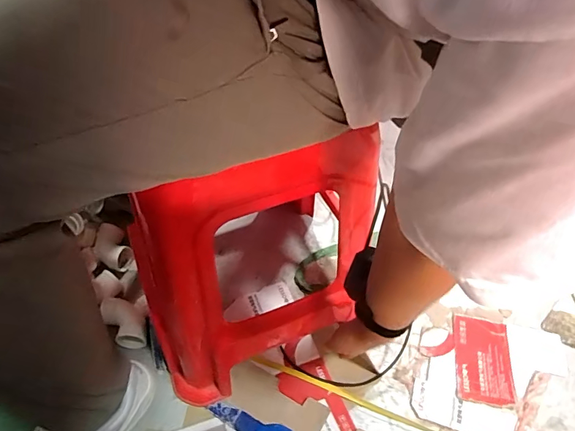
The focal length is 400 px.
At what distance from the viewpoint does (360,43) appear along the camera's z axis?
29.6cm

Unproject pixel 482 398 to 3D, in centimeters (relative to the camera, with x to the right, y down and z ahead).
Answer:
(34.5, 32.8, 68.7)

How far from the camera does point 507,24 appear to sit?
13.9 cm

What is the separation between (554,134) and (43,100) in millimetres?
264

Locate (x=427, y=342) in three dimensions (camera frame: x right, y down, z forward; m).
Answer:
(0.271, 0.250, 0.760)

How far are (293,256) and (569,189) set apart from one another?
0.770 meters

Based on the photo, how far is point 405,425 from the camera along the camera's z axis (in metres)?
0.650

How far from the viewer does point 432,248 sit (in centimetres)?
25.7

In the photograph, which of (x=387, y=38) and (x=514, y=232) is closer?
(x=514, y=232)

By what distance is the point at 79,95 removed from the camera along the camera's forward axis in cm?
25.2

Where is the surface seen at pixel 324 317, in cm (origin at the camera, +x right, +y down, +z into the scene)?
(6.4, 18.2, 68.7)

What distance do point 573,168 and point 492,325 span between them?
73.2 cm

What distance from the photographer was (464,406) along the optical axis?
67.4 cm

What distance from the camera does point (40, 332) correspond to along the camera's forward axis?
353mm

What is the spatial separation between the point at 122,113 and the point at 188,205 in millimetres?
165

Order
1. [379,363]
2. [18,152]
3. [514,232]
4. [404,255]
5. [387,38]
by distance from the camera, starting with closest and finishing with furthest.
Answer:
[514,232], [18,152], [387,38], [404,255], [379,363]

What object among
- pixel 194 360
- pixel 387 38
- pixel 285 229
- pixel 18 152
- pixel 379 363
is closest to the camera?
pixel 18 152

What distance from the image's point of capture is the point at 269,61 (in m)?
0.292

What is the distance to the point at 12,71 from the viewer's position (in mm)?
235

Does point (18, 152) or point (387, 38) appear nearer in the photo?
point (18, 152)

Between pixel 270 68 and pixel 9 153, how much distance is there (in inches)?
6.92

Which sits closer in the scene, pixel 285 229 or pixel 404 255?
pixel 404 255

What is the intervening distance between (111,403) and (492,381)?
641 mm
